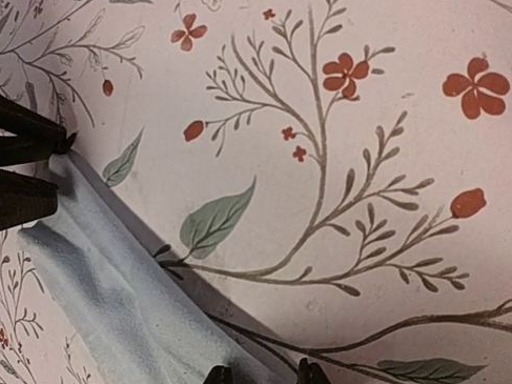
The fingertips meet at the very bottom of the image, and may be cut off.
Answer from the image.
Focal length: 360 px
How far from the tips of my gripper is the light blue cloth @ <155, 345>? 4.5 cm
